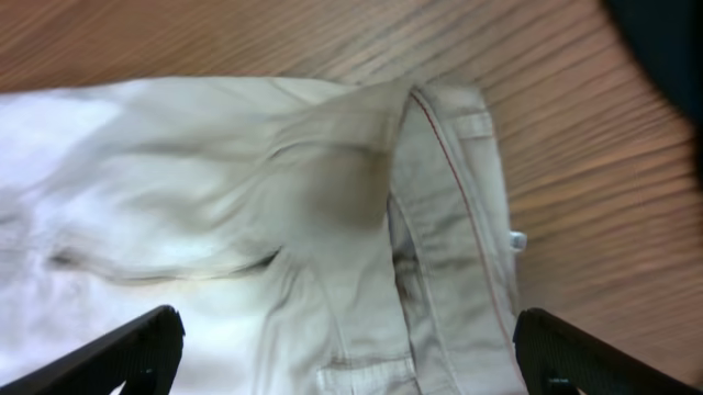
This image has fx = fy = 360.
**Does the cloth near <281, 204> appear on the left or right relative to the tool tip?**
left

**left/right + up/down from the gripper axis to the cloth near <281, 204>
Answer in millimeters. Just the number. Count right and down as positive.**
-41, 24

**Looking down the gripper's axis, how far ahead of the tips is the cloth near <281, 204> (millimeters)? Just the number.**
124

